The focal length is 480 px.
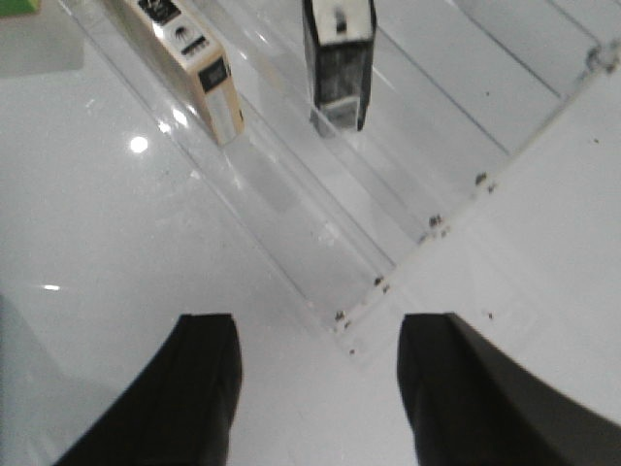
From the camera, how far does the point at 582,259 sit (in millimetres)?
311

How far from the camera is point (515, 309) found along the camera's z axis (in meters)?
0.302

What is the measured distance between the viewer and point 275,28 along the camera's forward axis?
14.29 inches

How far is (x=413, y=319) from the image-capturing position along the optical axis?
0.358 feet

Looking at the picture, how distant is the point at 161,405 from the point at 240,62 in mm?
312

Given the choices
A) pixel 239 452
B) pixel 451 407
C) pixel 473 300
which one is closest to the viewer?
pixel 451 407

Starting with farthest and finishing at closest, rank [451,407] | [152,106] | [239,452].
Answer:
[152,106] > [239,452] > [451,407]

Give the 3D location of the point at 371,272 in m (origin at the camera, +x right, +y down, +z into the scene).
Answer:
(0.041, 0.033, 0.309)

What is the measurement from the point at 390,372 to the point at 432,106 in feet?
0.609

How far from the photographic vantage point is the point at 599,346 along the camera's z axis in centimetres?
29.6

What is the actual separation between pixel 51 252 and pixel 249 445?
17.5 centimetres

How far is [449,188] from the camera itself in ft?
1.065

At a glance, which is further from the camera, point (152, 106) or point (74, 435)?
point (152, 106)

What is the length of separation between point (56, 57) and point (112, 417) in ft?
1.157

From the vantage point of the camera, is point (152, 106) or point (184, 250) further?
point (152, 106)

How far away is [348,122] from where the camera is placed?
0.233 metres

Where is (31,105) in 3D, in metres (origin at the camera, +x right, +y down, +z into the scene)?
(-0.197, -0.083, 0.345)

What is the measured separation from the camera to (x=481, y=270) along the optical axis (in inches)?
12.13

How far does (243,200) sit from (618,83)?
28.3 cm

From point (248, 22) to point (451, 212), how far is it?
0.206 m

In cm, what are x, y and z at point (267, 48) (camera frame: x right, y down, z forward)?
(-3.0, -12.9, 35.8)

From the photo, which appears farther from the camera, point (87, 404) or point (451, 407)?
point (87, 404)

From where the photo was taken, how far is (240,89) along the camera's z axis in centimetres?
34.8
